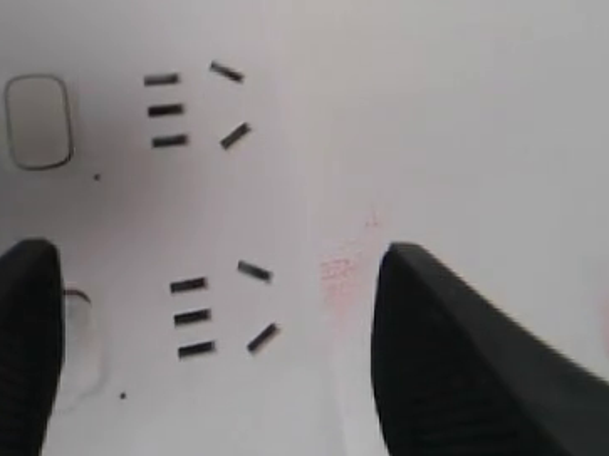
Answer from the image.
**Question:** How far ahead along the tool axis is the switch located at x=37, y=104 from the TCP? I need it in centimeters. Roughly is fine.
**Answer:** 4 cm

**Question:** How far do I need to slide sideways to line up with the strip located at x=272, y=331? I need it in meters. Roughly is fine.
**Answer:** 0.01 m right

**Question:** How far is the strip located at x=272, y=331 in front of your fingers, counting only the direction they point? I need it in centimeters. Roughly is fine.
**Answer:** 4 cm

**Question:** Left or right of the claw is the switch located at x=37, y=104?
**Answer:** left

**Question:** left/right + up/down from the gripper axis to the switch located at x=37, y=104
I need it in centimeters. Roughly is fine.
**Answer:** 3 cm left; 2 cm up

